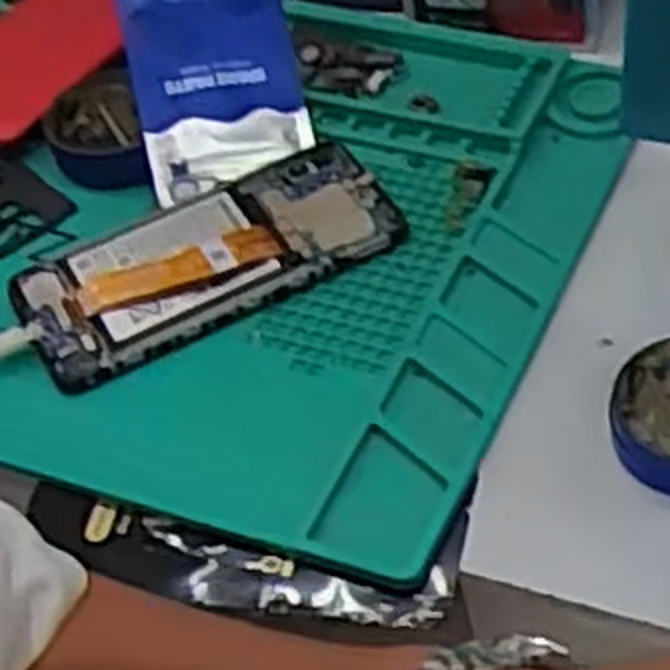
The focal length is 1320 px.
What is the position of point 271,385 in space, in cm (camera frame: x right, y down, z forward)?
(-2.5, 2.0, 53.6)

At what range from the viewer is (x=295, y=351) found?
1.805 feet

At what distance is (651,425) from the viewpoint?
0.479 metres

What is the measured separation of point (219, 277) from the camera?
565mm

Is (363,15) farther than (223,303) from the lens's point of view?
Yes

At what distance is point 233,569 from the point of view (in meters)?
0.489

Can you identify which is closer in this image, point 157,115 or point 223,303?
point 223,303

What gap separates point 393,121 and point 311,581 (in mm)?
245

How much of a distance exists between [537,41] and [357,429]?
0.241 meters

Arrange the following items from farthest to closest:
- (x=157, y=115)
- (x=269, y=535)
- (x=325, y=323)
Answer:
1. (x=157, y=115)
2. (x=325, y=323)
3. (x=269, y=535)

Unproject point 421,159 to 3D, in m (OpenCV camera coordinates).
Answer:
(0.040, -0.080, 0.612)

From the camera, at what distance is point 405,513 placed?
1.572 feet

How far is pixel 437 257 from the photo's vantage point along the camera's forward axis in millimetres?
569

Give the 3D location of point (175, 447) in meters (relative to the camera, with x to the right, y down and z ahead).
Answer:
(-0.062, 0.044, 0.519)

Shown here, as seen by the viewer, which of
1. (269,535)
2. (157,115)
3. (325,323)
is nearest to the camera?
(269,535)

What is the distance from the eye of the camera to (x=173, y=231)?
0.592 meters

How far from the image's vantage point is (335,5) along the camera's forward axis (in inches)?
27.72

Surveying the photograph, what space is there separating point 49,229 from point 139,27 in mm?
103

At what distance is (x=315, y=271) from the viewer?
568mm

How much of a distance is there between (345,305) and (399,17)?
0.637ft

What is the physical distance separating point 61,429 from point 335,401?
0.355 ft

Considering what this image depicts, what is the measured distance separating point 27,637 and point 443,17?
1.281 ft
